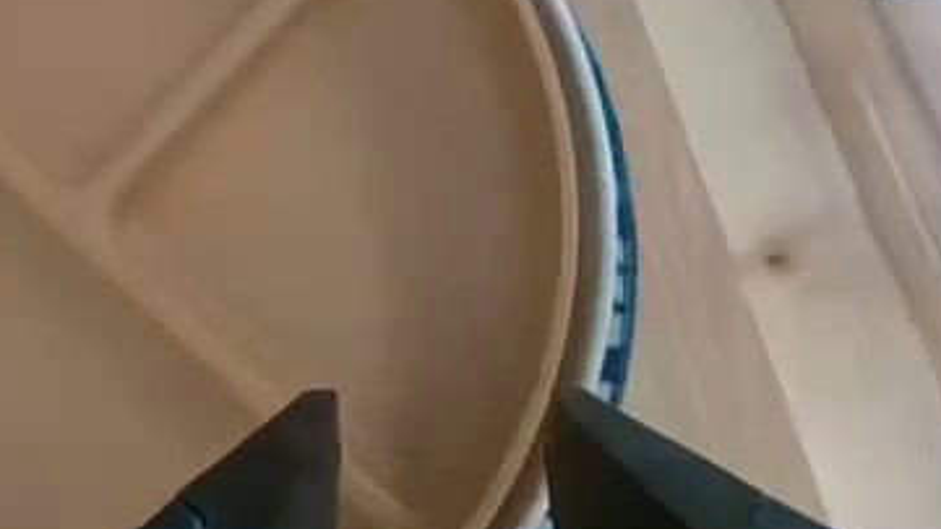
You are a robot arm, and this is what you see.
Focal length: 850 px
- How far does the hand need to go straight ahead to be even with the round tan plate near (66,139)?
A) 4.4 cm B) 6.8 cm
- B) 6.8 cm
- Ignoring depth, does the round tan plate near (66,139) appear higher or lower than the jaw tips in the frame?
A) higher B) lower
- A) higher
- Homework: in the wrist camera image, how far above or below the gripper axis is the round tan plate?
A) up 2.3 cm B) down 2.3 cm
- A) up 2.3 cm
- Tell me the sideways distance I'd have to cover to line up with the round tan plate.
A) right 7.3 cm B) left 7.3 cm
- B) left 7.3 cm
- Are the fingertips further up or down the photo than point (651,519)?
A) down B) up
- B) up
